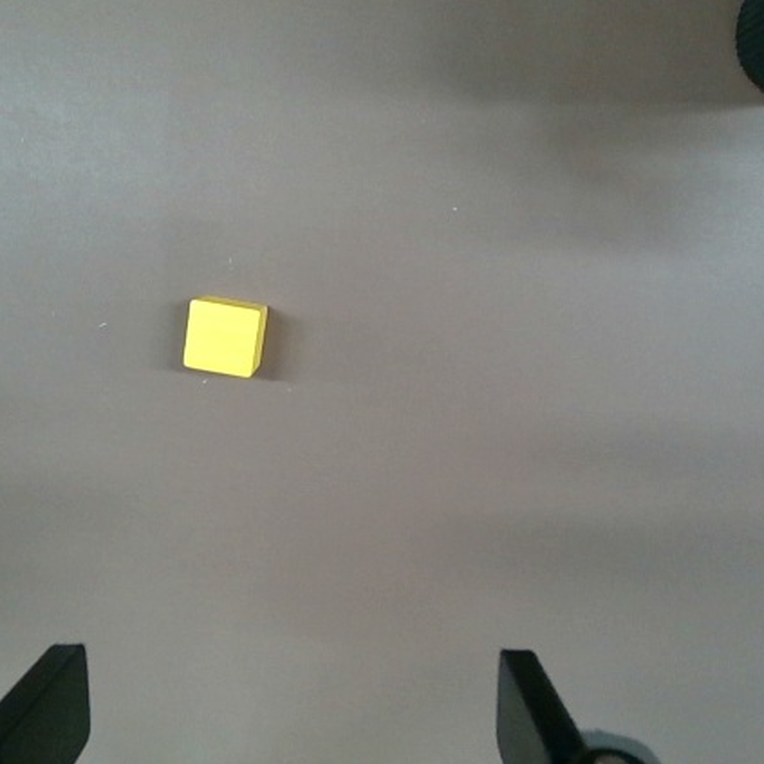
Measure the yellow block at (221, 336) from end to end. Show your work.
Physical span ≈ 5.4 cm
Opposite edges: (187, 332), (262, 342)
Span in the image = √((262 − 187)² + (342 − 332)²) = 76 px
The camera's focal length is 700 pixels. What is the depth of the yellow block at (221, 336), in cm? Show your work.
Distance from the camera = focal length × physical span ÷ span in the image = 700 × 5.4 ÷ 76 = 49.7 cm
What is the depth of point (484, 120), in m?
0.507
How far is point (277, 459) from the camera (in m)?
0.568
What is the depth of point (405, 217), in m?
0.524
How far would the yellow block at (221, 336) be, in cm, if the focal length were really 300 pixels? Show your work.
Distance from the camera = focal length × physical span ÷ span in the image = 300 × 5.4 ÷ 76 = 21.3 cm
